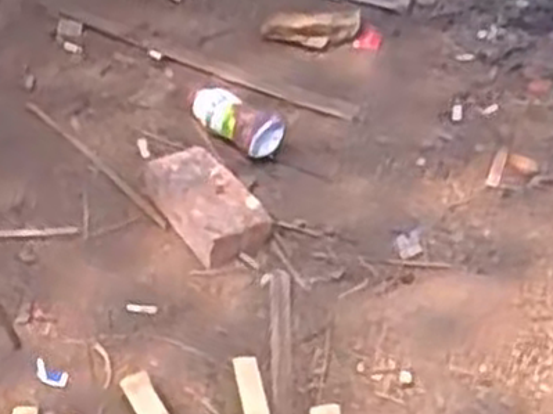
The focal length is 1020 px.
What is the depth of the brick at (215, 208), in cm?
112.4
